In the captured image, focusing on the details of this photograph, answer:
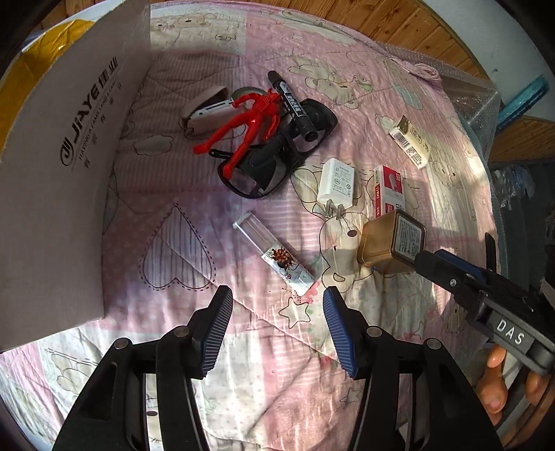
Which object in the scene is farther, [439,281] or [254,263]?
[254,263]

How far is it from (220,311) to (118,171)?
0.161m

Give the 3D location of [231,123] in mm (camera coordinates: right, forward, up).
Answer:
(-38, 157, 93)

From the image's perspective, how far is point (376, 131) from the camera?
0.254m

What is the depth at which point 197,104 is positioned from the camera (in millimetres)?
163

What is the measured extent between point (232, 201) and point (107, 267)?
124 mm

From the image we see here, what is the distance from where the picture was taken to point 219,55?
0.205 metres

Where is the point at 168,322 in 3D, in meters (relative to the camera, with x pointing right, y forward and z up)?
(-0.085, 0.141, -0.069)

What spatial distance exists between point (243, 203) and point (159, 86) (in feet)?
0.597

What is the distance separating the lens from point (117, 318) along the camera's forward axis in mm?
128

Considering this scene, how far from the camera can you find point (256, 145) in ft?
0.582

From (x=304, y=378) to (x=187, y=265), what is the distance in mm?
143

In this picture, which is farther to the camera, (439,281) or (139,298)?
(139,298)

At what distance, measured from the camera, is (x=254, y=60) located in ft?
0.720

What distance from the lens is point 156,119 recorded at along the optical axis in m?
0.168

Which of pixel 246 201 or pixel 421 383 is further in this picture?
pixel 246 201

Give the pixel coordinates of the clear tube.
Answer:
(274, 255)

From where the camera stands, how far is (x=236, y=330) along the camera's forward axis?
0.513 feet
